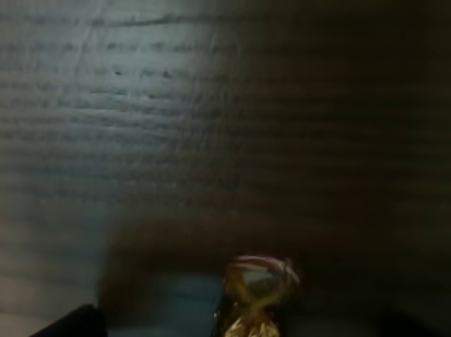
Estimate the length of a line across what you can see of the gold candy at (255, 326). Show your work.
Real span ≈ 1.7 cm
Endpoints: (214, 320), (280, 330)
Span in pixels = √((280 − 214)² + (330 − 320)²) = 67 px
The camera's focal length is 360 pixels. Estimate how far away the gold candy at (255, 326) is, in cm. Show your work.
Depth = focal length × real span / span in pixels = 360 × 1.7 / 67 = 9.1 cm
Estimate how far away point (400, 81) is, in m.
0.07
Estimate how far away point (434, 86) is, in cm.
7.4
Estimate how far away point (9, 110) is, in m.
0.08
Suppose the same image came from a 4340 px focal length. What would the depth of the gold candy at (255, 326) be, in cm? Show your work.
Depth = focal length × real span / span in pixels = 4340 × 1.7 / 67 = 110.1 cm
